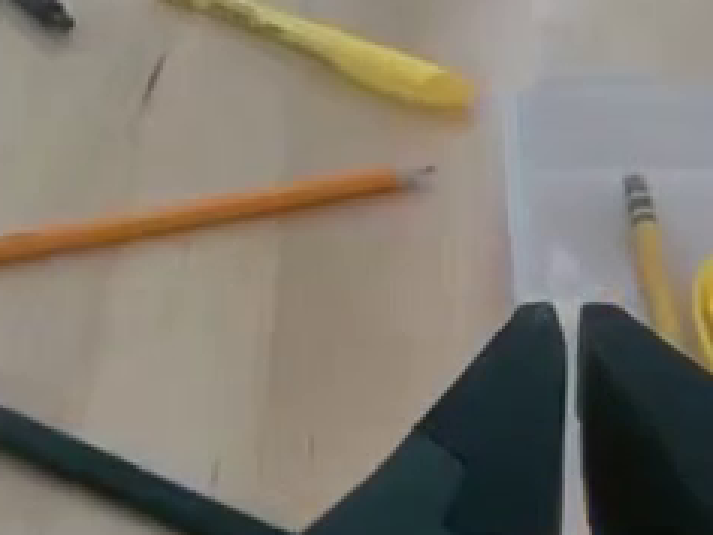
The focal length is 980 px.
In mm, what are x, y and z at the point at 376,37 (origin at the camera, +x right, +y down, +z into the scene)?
(8, -89, 376)

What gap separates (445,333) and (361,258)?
3.8 cm

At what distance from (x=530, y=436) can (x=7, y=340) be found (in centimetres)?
24.2

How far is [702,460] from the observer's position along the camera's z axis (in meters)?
0.07

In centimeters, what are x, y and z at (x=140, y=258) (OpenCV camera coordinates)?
(-6.4, -0.3, 30.8)

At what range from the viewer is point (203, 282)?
0.988ft

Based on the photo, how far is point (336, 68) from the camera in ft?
1.19

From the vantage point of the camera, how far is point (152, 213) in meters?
0.31

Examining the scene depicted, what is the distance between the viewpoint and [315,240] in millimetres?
311

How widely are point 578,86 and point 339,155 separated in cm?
8.4

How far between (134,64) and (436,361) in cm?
16.8

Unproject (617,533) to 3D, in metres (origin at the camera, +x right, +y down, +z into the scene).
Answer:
(0.025, 0.025, 0.092)

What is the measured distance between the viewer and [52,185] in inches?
12.94

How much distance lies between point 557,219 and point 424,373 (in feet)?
0.23

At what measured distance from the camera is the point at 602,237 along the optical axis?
1.002 ft

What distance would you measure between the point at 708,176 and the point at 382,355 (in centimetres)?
12.7

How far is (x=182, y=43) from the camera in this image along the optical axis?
0.37 m

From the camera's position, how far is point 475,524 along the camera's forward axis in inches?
2.43
